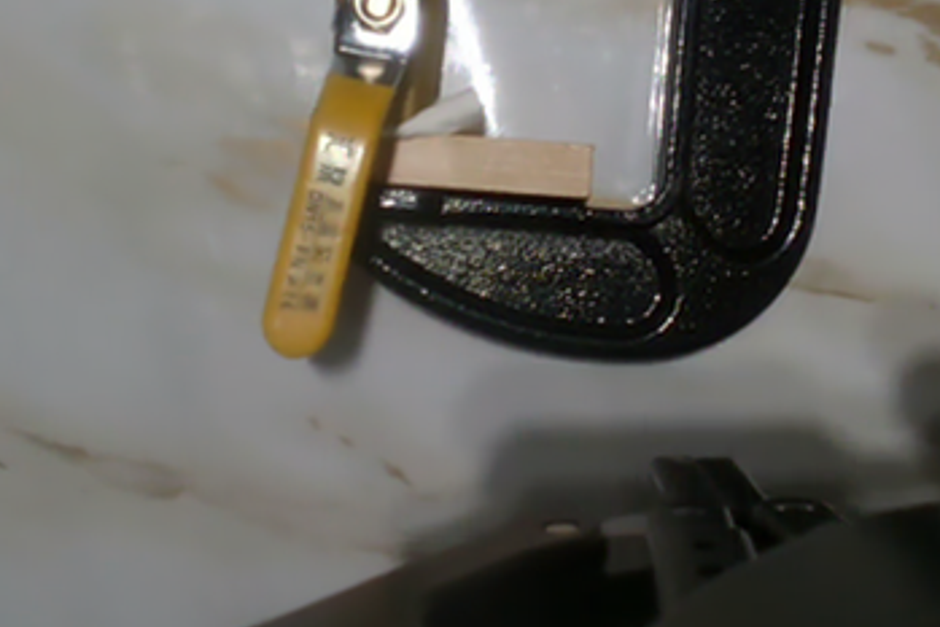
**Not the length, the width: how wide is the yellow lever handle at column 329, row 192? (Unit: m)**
My estimate is 0.016 m.

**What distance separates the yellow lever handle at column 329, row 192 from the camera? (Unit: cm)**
I'd say 28.4 cm.

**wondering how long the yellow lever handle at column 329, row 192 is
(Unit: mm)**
68 mm or so.

